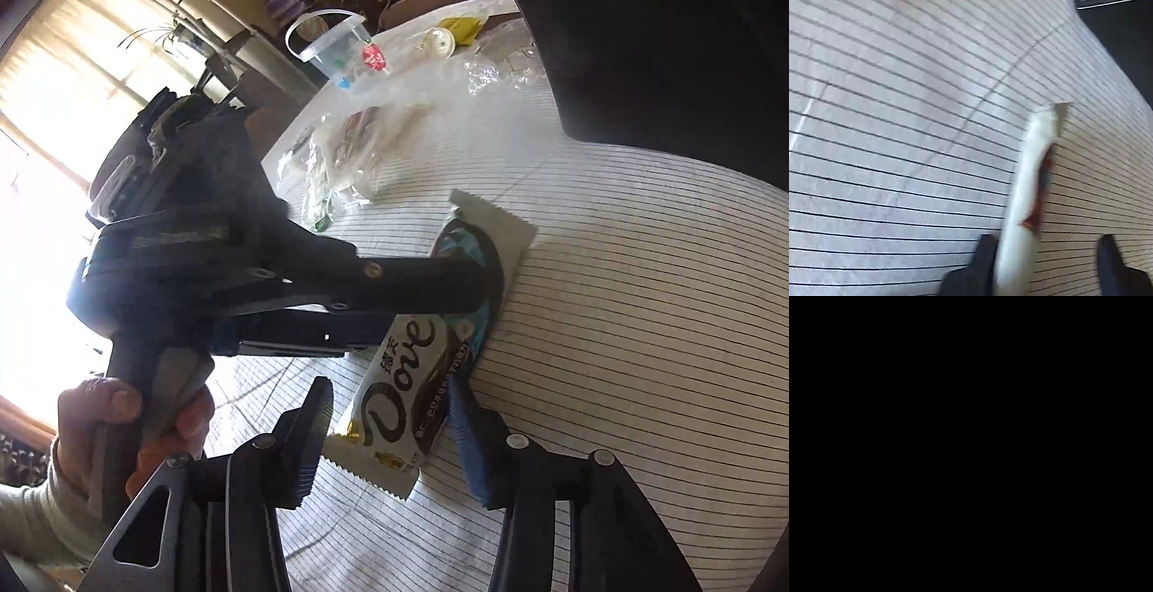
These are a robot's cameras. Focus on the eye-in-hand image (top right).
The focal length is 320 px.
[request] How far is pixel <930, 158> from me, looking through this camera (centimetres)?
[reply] I'd estimate 11.0 cm.
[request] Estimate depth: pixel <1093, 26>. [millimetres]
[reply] Estimated at 178 mm.
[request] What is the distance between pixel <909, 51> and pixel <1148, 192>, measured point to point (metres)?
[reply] I'd say 0.255 m.
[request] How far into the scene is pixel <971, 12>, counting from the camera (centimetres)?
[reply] Maybe 12.0 cm.
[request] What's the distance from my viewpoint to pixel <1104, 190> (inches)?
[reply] Estimated at 7.8 in.
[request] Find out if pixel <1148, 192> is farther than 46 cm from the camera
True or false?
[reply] false
